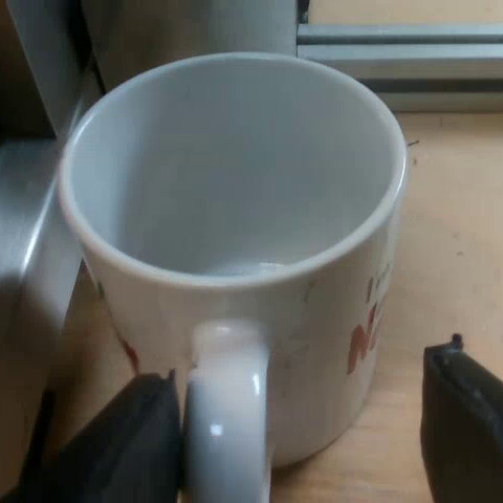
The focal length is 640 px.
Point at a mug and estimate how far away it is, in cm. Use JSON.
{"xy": [232, 182], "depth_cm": 20.7}
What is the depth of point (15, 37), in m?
0.20
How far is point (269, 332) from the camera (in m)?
0.14
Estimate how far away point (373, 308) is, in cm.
16.6
